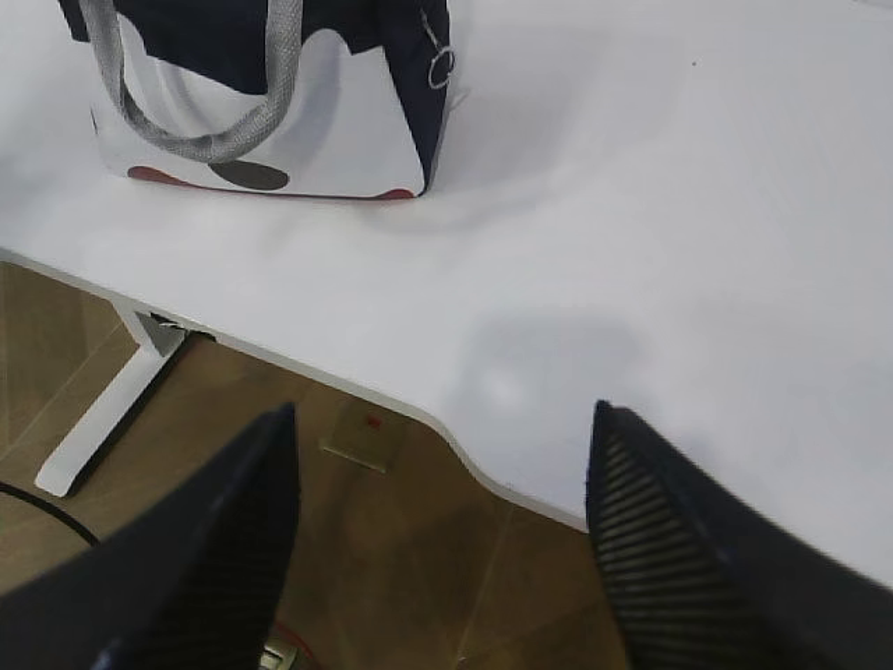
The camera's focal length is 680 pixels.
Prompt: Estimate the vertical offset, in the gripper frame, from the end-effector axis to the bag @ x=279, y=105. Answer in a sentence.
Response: In the gripper frame, the vertical correction needed to align with the bag @ x=279, y=105 is 2.2 cm up.

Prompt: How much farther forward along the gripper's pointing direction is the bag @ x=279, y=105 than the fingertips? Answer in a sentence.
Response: Counting only the direction the gripper points, the bag @ x=279, y=105 is ahead of the jaw tips by 26.8 cm.

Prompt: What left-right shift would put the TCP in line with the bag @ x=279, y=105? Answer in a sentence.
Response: Centering the tool tip on the bag @ x=279, y=105 calls for a sideways translation of 7.9 cm to the left.

